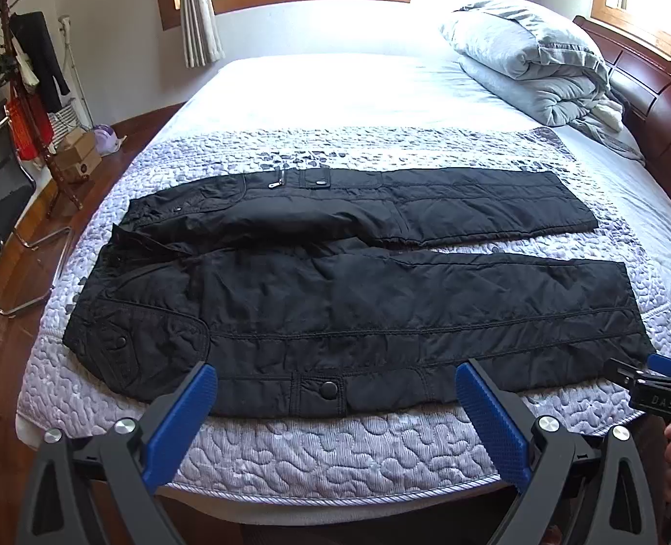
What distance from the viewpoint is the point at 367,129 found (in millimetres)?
680

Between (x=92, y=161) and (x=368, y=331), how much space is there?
8.108ft

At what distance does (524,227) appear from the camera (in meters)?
0.43

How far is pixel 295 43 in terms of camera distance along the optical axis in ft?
5.07

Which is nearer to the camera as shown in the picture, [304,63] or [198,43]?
[304,63]

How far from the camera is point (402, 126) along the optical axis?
0.70 m

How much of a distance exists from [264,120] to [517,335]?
773 mm

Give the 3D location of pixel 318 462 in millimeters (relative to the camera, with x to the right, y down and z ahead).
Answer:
(-16, 184, 247)

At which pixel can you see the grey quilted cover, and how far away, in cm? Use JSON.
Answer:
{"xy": [336, 451], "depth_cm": 25.3}

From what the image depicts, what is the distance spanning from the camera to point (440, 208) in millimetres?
451

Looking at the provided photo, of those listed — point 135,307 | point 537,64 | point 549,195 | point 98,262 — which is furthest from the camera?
point 537,64

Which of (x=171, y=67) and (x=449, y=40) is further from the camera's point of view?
(x=171, y=67)

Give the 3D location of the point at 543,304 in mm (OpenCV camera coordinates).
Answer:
(285, 42, 336)

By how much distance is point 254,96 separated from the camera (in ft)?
2.86

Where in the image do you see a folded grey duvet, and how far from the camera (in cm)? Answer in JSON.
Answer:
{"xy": [531, 58], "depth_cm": 71.1}

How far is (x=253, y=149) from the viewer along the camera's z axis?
24.50 inches

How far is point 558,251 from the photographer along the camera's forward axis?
40.1cm

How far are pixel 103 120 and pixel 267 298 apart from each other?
2.63 meters

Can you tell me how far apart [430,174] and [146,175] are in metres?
0.64
